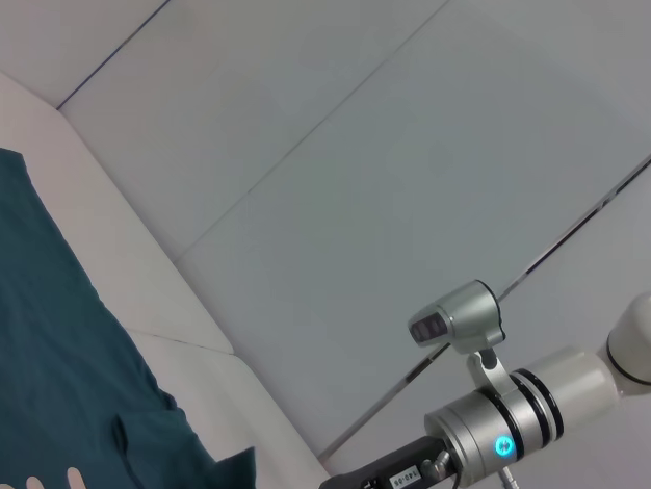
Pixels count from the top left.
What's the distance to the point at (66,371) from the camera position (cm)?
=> 50.6 centimeters
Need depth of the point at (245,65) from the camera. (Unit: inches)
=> 41.5 inches
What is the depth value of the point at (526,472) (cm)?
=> 80.9 centimeters
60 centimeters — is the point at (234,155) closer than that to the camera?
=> no
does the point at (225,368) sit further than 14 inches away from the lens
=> yes
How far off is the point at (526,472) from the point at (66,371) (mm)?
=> 581 millimeters
